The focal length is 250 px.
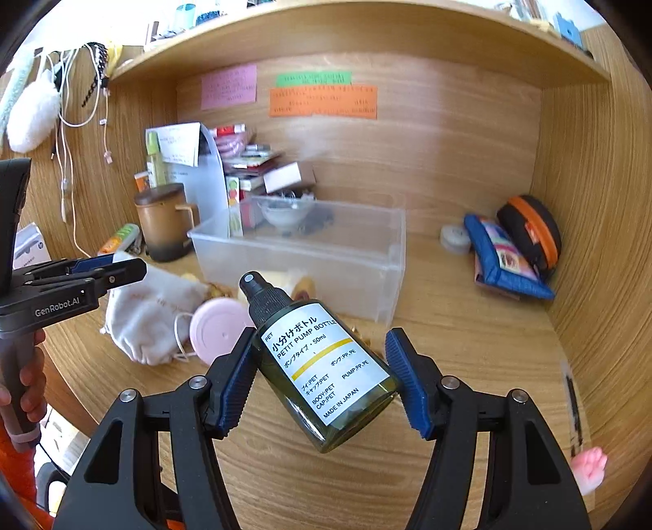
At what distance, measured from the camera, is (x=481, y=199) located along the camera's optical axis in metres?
0.388

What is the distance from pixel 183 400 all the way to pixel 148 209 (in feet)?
1.153

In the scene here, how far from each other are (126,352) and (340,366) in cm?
20.9

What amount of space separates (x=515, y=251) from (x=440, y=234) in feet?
0.590

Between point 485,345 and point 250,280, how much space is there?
0.254 meters

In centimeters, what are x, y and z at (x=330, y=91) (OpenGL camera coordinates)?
(1.6, 32.2, -37.0)

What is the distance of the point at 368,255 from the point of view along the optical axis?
38.6 cm

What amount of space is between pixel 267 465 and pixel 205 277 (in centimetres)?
25.4

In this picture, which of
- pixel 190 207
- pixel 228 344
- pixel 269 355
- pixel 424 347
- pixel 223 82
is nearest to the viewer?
pixel 269 355

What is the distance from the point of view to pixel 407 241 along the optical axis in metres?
0.438

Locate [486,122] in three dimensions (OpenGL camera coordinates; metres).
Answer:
(0.288, 0.260, -0.313)

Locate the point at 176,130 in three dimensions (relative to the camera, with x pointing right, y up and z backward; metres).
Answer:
(-0.243, 0.234, -0.320)

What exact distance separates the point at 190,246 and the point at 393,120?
0.420m

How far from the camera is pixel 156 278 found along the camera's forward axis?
198mm

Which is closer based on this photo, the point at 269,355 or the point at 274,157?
the point at 269,355

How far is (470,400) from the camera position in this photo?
0.203 ft

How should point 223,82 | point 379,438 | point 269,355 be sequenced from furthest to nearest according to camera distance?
point 223,82 > point 379,438 > point 269,355

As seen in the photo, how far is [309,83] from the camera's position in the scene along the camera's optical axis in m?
0.368

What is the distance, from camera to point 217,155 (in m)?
0.352

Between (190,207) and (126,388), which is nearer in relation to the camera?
(126,388)

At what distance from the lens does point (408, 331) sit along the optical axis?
10.03 inches

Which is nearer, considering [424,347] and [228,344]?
[228,344]

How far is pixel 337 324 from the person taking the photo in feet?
0.306
